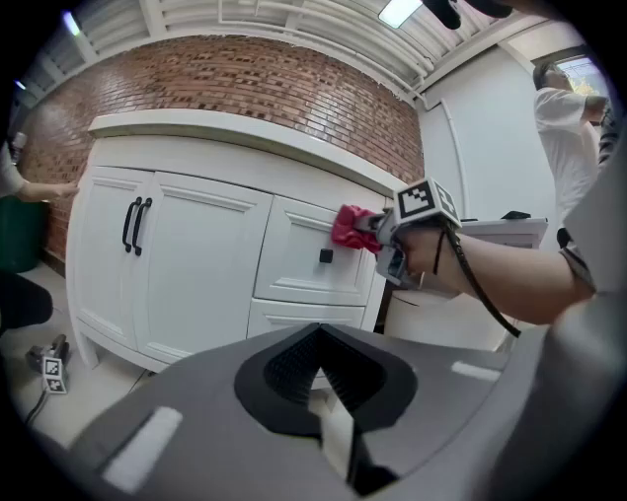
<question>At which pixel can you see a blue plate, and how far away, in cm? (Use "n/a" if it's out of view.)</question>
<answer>n/a</answer>
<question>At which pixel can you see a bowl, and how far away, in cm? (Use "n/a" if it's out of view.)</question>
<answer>n/a</answer>
<question>Locate the cabinet and estimate the distance from the camera (cm). (Use "n/a" if it's out of view.)</question>
<answer>(194, 264), 26cm</answer>
<question>Point to the cloth. (Use "n/a" if it's out of view.)</question>
<answer>(349, 229)</answer>
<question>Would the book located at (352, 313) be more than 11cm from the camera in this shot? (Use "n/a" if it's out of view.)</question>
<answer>n/a</answer>
